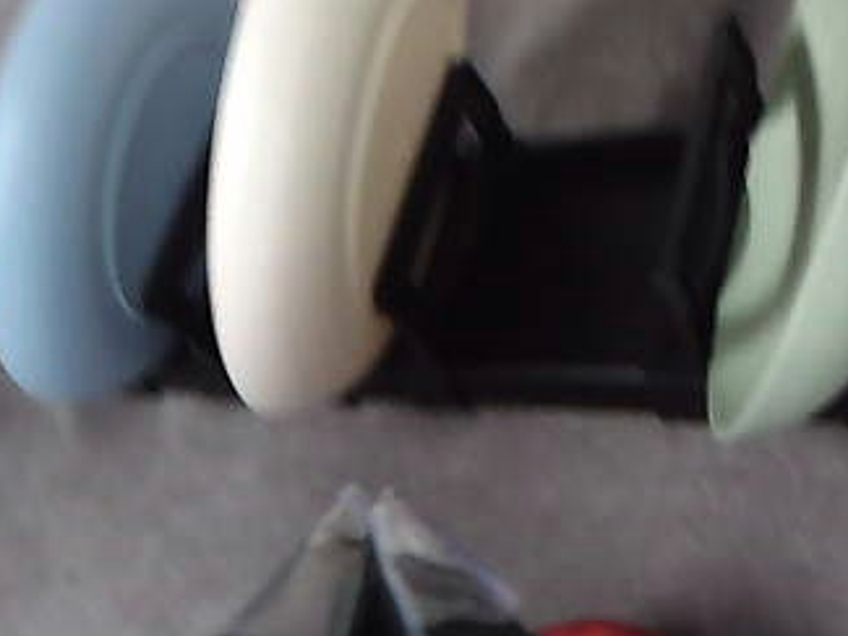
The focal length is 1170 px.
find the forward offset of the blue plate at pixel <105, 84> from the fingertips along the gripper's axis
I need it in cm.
31

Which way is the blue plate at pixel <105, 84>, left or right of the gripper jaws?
left

